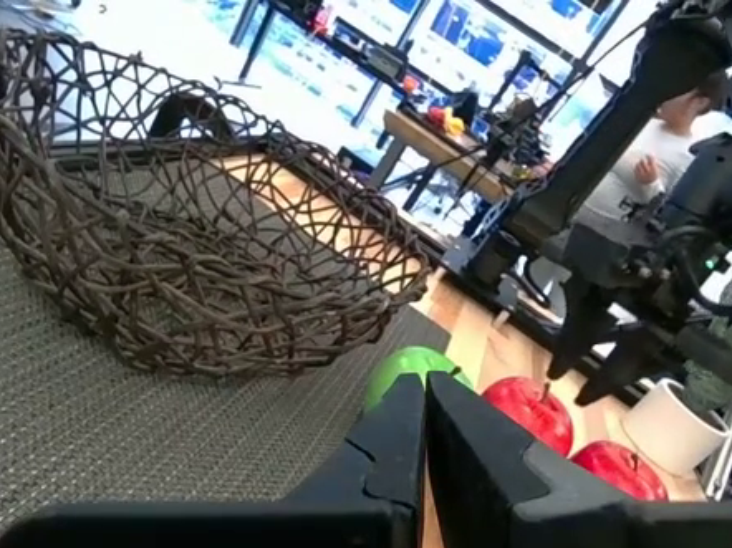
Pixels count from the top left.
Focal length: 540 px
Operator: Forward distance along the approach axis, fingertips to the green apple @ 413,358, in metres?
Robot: Roughly 0.244 metres.
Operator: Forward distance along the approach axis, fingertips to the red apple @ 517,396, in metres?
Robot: Roughly 0.270 metres.
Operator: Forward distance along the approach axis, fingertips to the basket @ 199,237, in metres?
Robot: Roughly 0.375 metres.
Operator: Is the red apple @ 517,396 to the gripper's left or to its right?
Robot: The answer is right.
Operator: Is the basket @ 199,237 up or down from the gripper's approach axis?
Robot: For pointing at the basket @ 199,237, the required vertical shift in the tool frame is down.
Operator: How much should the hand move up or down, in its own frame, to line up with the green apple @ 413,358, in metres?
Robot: Go 0.109 metres down.
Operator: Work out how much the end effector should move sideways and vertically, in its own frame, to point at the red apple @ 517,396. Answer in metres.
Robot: Move the gripper 0.101 metres right and 0.154 metres down.
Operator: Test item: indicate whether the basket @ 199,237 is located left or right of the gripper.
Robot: Going by the photo, left.
